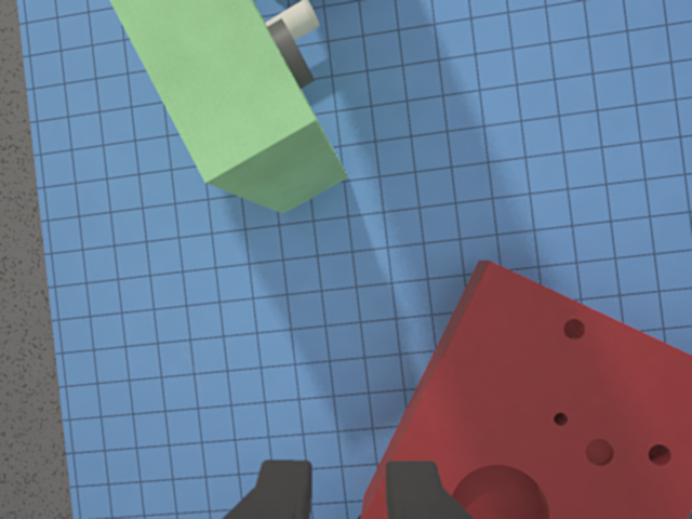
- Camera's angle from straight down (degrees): 6°
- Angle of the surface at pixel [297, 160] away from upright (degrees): 0°
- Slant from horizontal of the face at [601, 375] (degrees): 0°
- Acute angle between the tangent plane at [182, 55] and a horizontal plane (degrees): 0°
